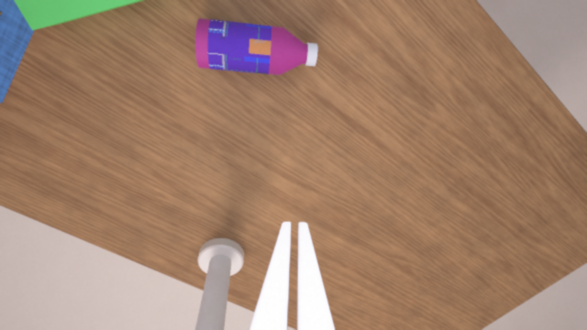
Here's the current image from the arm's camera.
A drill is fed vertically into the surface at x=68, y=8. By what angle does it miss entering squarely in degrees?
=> 0 degrees
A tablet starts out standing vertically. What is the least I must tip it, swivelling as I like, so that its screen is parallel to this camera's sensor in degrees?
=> 60 degrees
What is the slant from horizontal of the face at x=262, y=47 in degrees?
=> 17 degrees
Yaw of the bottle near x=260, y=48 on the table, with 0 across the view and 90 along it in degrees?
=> 6 degrees
